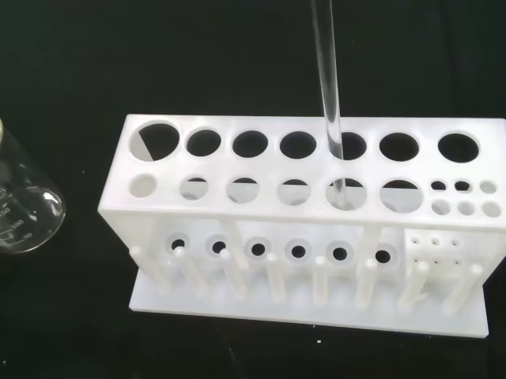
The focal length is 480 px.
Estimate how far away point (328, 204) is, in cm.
25.6
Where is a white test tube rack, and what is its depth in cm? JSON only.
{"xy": [257, 248], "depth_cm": 34.5}
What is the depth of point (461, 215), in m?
0.246
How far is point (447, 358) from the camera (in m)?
0.297
